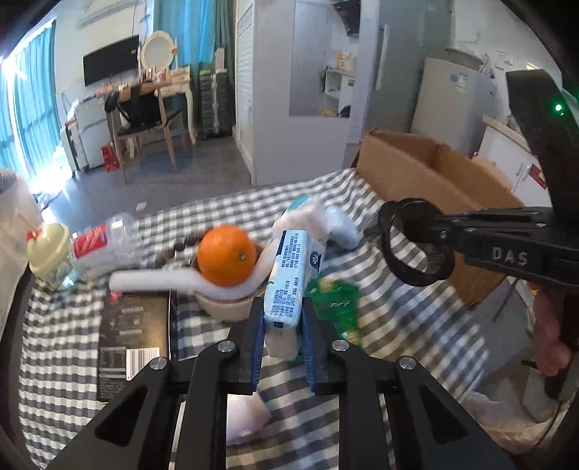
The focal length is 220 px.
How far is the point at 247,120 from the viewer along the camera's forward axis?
1167 millimetres

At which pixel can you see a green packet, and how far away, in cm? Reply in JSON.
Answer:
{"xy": [337, 307], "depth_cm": 17.7}

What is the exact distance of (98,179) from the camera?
1505 millimetres

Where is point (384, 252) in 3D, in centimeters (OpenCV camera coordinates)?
(6.8, 0.3, 13.6)

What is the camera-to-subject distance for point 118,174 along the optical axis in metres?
1.535

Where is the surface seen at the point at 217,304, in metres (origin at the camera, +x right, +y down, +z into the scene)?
(-0.053, 0.047, 0.174)

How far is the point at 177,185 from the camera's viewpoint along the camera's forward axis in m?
1.343

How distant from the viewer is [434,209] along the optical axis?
5.23 inches

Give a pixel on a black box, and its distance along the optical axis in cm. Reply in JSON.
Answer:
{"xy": [134, 336], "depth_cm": 14.3}

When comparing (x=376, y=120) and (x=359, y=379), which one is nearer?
(x=359, y=379)

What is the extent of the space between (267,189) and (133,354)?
0.910 feet

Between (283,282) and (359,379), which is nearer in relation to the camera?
(359,379)

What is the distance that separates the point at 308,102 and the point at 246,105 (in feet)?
1.223

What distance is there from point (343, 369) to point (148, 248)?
0.263 m

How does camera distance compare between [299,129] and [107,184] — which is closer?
[299,129]

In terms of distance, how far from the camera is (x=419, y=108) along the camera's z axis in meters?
1.143

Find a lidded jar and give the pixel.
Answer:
(49, 257)

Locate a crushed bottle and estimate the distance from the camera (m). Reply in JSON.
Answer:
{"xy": [105, 242], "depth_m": 0.182}

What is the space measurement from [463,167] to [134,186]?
182.3cm

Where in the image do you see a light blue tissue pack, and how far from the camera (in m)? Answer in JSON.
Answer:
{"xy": [291, 278], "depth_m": 0.121}

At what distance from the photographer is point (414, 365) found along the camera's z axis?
5.8cm

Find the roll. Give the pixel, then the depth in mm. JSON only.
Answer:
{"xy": [416, 242], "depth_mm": 140}

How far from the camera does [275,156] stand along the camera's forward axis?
122.3 cm
